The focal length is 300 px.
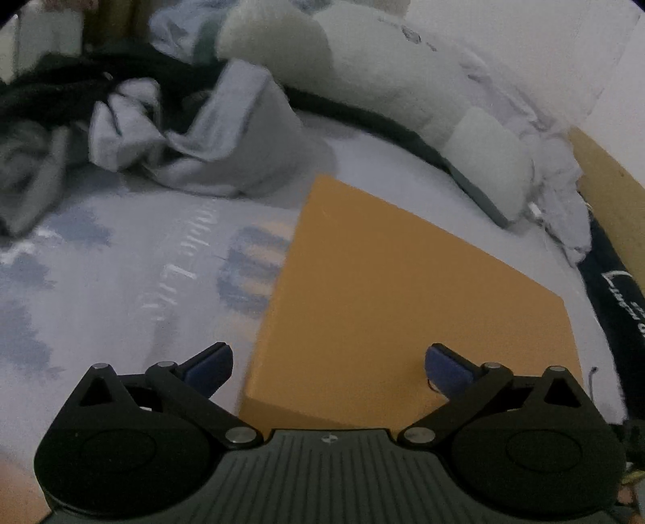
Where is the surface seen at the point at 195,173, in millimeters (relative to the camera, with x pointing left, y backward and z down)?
(149, -287, -109)

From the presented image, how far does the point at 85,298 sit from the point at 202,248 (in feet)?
0.41

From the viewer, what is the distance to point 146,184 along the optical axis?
28.9 centimetres

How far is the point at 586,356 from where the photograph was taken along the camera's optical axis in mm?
427

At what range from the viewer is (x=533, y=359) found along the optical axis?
0.17 m

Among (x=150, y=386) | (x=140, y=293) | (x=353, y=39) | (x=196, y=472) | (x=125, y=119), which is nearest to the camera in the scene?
(x=196, y=472)

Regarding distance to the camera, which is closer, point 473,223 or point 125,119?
point 125,119

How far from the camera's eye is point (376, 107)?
1.759 feet

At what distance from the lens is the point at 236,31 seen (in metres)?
0.30

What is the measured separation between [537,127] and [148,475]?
1.17m

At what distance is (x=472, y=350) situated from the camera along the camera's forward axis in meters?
0.16

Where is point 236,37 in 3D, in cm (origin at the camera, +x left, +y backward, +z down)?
(13.6, -30.4, -33.1)

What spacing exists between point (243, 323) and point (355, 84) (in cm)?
49.0

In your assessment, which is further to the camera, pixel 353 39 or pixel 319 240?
pixel 353 39

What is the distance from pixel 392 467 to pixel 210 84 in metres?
0.38

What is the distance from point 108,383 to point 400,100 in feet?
2.03

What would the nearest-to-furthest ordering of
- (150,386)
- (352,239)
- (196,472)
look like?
(196,472)
(150,386)
(352,239)

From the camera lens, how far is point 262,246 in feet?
0.97

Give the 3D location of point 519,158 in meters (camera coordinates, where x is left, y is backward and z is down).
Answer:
(-0.390, -0.511, -0.245)

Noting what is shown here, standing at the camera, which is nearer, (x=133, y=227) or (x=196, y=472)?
(x=196, y=472)

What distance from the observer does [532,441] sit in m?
0.05

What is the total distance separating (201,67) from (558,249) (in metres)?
0.97

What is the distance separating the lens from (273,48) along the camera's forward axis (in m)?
0.35
